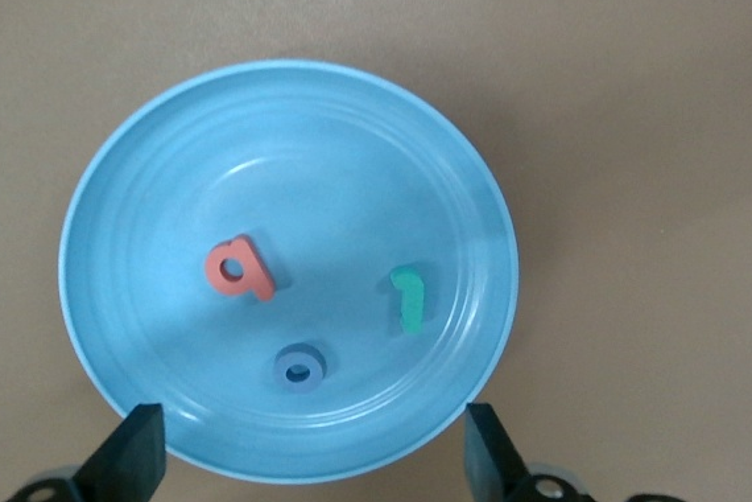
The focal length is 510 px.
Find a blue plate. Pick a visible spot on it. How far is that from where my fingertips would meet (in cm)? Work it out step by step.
Where the fingertips would meet: at (316, 414), depth ≈ 16.4 cm
Blue plate: at (348, 182), depth ≈ 22.8 cm
Ahead = object depth - fingertip depth = 22.8 - 16.4 = 6.4 cm
Right of the fingertips ≈ 1.1 cm
Down from the fingertips ≈ -7.9 cm
Distance = √(ahead² + right² + down²) = √(6.4² + 1.1² + (-7.9)²) = 10.2 cm
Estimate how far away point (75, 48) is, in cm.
21.2
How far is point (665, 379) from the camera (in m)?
0.273
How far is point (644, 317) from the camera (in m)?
0.263
